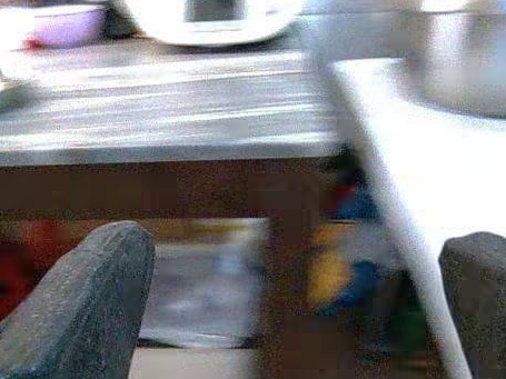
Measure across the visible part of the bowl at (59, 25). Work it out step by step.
True size ≈ 12.7 cm
Edge pixels: (34, 27), (103, 24)
Apparent size = √((103 − 34)² + (27 − 24)²) = 69 px
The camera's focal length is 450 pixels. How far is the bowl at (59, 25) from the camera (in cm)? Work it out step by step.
Distance = focal length × true size / apparent size = 450 × 12.7 / 69 = 82.8 cm
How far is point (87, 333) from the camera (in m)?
0.066
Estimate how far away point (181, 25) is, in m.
0.719
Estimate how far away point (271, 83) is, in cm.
54.0
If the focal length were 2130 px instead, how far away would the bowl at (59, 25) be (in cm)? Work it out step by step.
Distance = focal length × true size / apparent size = 2130 × 12.7 / 69 = 392.0 cm
